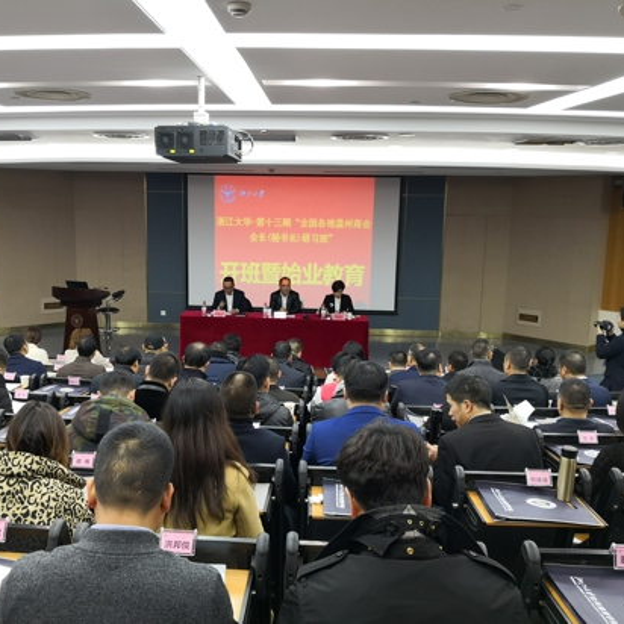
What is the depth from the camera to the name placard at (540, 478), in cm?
251.0
